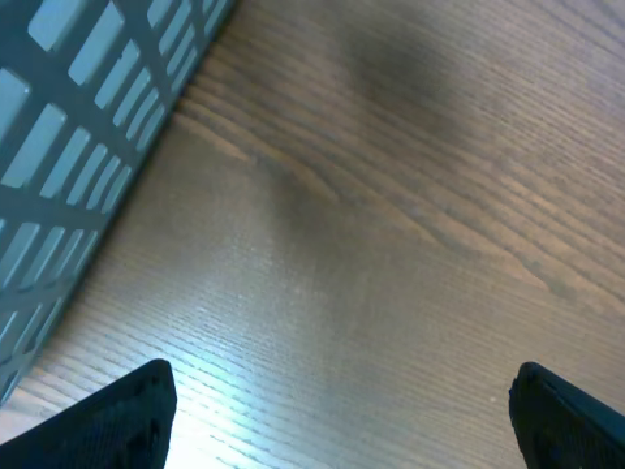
Tell me how far into the scene pixel (573, 223) sits, measured from the camera. I need it in m.
About 0.297 meters.

Pixel (166, 110) and pixel (141, 149): distance, in m?
About 0.026 meters.

How far off is pixel (277, 147) from pixel (8, 239), in m?
About 0.171 meters.

Q: distance between pixel (132, 120) and pixel (573, 223), in m?
About 0.294 meters.

Quick one: depth of pixel (14, 108), in m?
About 0.113 meters.

